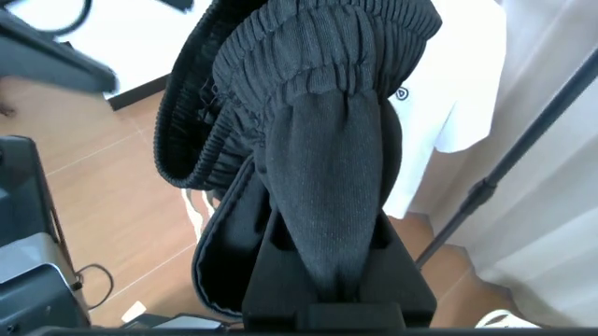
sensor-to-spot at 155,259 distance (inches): 49.4
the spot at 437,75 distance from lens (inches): 23.4
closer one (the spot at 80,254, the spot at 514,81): spot at 514,81
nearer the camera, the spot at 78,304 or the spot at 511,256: spot at 78,304
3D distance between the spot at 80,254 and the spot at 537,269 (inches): 68.5
